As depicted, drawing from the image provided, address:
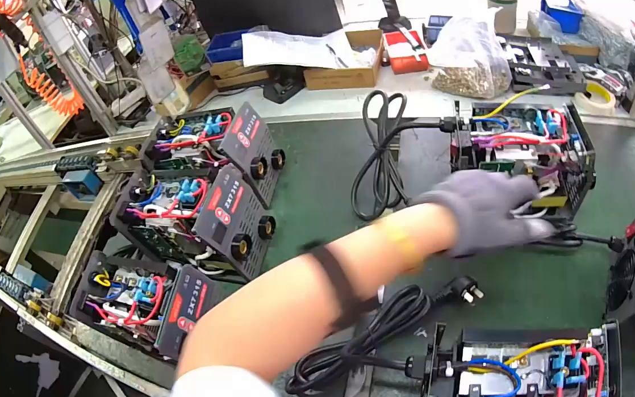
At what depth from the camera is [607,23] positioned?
57.7 cm

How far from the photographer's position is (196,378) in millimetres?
210

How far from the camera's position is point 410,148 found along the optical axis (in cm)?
64.2

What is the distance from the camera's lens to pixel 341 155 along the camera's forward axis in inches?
26.64

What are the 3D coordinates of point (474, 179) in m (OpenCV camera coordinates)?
(0.139, -0.017, 0.287)

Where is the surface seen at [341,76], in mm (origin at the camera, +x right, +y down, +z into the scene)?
(56, -296, 806)

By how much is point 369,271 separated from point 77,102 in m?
1.194

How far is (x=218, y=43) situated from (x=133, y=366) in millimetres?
831

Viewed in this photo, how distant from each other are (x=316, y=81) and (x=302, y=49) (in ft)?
0.360

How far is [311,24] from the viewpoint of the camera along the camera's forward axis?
2.907 ft

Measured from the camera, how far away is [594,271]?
39.5cm

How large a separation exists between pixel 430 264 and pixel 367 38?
28.63 inches

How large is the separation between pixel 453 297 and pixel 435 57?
474mm

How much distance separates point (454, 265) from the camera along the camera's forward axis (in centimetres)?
46.3

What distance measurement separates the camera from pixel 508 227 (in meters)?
0.259

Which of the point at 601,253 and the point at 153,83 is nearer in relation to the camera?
the point at 601,253

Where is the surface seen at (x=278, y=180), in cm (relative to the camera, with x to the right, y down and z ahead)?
(-7.6, -3.4, 67.9)

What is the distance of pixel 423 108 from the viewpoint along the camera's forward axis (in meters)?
0.697

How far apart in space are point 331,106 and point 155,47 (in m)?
0.436
